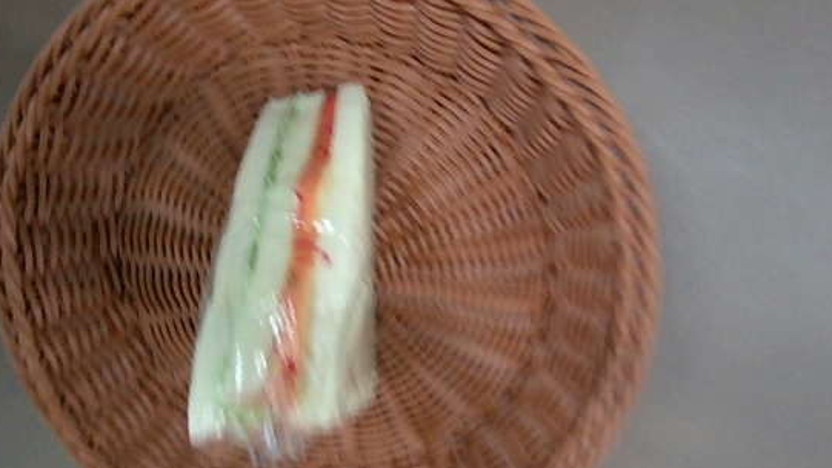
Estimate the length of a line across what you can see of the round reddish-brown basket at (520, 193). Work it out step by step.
True size ≈ 28.1 cm
Opposite edges: (66, 444), (581, 57)
Size in the image = √((581 - 66)² + (444 - 57)²) = 644 px
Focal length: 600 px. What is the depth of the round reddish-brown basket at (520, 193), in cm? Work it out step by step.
Depth = focal length × true size / size in the image = 600 × 28.1 / 644 = 26.2 cm
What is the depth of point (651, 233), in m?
0.241
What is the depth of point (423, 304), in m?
0.294
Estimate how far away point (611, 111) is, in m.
0.232
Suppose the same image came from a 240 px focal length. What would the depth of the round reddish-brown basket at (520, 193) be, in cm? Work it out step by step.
Depth = focal length × true size / size in the image = 240 × 28.1 / 644 = 10.5 cm
